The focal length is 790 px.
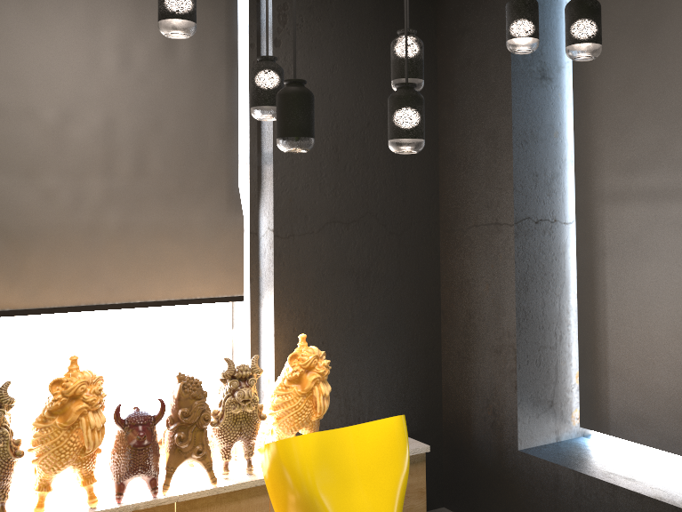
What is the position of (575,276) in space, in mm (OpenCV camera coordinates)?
(1339, 115, 4442)

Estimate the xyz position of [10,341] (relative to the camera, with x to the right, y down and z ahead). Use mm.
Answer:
(-1673, 428, 4142)

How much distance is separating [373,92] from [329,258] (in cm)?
101

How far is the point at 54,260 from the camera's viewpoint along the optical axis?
13.0ft

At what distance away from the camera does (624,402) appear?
13.6 ft

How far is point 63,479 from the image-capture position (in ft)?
12.6

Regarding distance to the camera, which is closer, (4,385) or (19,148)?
(4,385)

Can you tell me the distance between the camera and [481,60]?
4.39 meters

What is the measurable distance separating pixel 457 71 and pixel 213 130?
1474mm

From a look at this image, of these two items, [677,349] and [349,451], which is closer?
[349,451]

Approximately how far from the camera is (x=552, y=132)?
433 cm

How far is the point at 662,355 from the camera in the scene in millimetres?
3913

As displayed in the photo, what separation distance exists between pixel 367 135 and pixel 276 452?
6.65 ft

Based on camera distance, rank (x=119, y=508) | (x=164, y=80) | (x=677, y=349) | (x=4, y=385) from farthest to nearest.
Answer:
(x=164, y=80)
(x=677, y=349)
(x=119, y=508)
(x=4, y=385)

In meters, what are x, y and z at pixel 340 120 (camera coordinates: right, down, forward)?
(-0.01, -0.77, 4.45)

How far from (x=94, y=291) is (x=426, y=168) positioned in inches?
79.3

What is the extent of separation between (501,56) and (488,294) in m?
1.33

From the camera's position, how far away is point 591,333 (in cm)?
432

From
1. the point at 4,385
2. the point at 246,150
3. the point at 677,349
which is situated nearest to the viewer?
the point at 4,385

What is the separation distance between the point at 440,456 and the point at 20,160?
2904mm

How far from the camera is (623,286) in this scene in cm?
411

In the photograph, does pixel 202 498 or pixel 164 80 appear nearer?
pixel 202 498

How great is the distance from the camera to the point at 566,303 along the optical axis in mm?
4413
